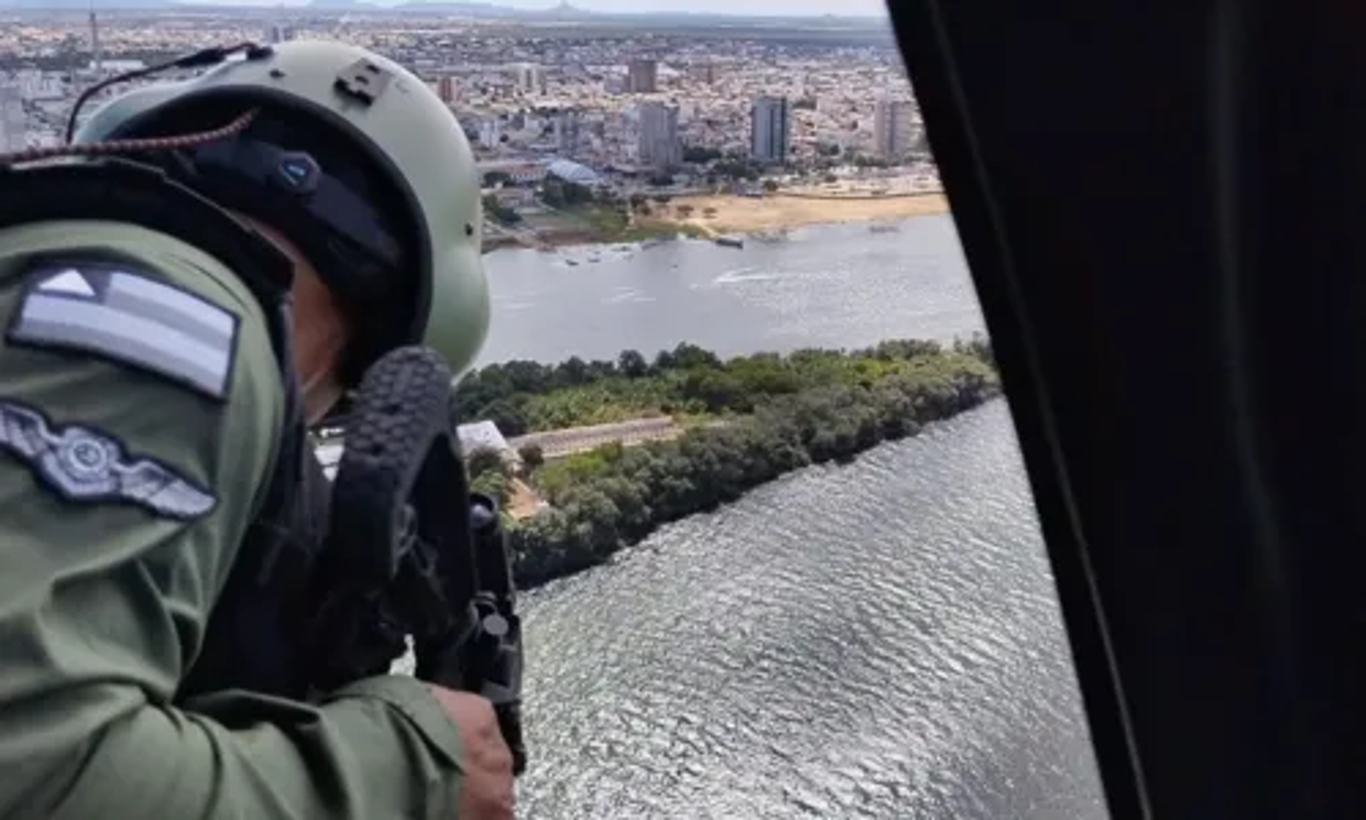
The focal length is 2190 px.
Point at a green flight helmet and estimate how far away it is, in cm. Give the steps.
Position in the image: (337, 184)
Endpoints: (189, 80), (484, 293)
Size in pixels = sqrt((484 - 189)^2 + (293 - 80)^2) = 364 px
Real size: about 26.0 cm
Distance from the camera = focal length * real size / size in pixels = 2190 * 26.0 / 364 = 156.4 cm
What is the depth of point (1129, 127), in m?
1.239
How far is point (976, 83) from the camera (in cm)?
124.9
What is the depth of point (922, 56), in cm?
125.5
